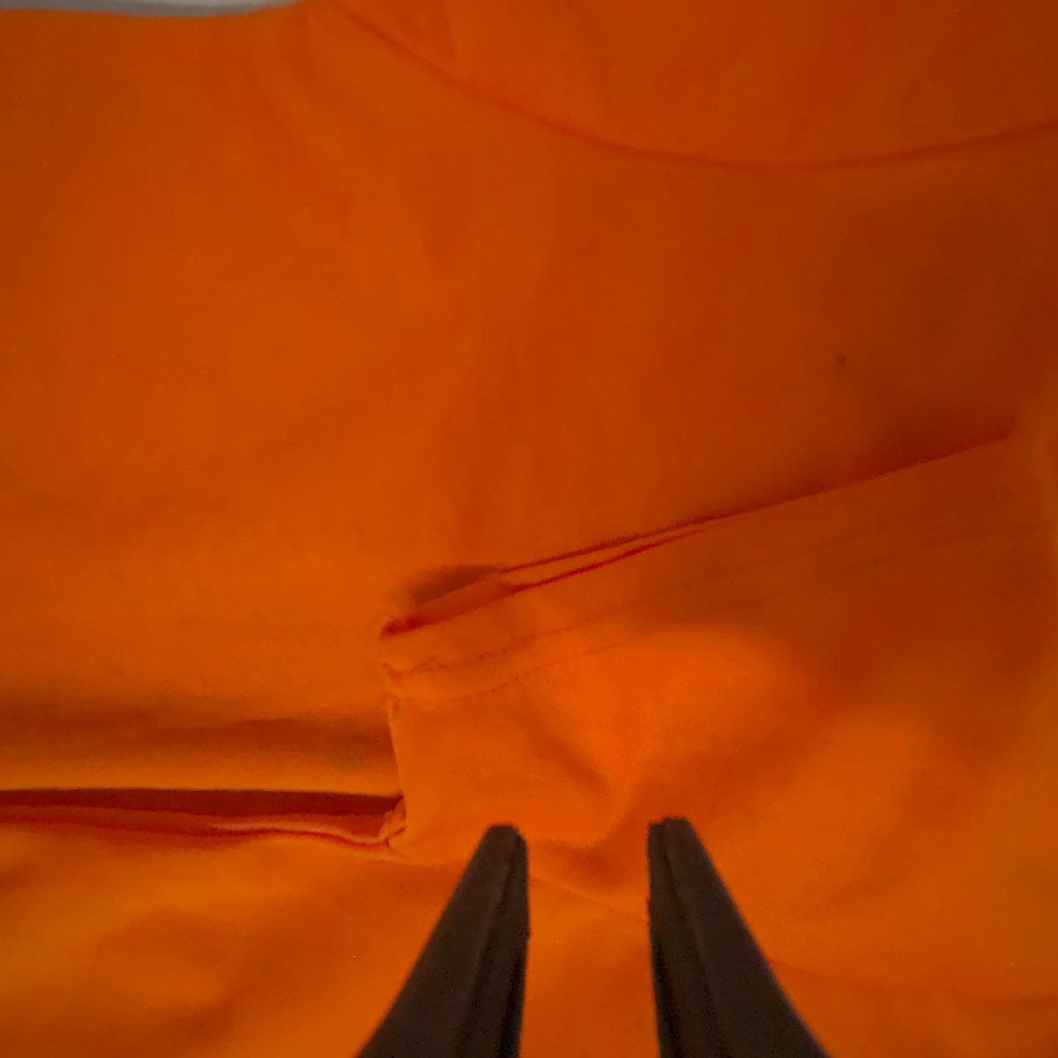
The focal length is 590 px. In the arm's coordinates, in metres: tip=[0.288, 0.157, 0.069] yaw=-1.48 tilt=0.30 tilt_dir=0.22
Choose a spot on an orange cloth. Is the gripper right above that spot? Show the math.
Orange cloth: pixel (430, 420)
Going straight down, the gripper lands at: (594, 718)
Gap right in the picture: about -0.038 m
Gap up in the picture: about 0.064 m
Picture right, in the arm's axes = (cos(yaw), sin(yaw)) = (cos(-1.48), sin(-1.48)) = (0.091, -0.996)
Picture up, in the arm's axes = (-sin(yaw), cos(yaw)) = (0.996, 0.091)
Move = gap right * picture right + gap up * picture up = -0.038 * (0.091, -0.996) + 0.064 * (0.996, 0.091) = (0.060, 0.044) m
New position = tip + move = (0.288, 0.157) + (0.060, 0.044) = (0.348, 0.201) m
Distance to move = sqrt(0.060^2 + 0.044^2) = 0.074 m
Lined up (within 0.02 m)? 0.074 >= 0.02, so no
